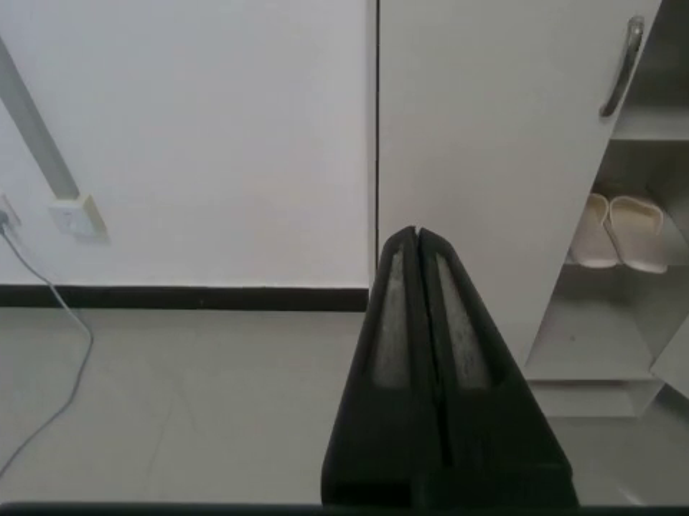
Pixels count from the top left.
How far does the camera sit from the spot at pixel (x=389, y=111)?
Around 41.7 cm
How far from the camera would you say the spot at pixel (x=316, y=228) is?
Around 86.0 cm
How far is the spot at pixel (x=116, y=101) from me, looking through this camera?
Around 72.0 cm
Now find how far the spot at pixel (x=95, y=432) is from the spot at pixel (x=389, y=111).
Around 75.7 cm
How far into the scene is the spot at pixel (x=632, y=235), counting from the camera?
Around 64.0 cm
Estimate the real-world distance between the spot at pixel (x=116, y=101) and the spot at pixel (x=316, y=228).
Around 36.3 cm
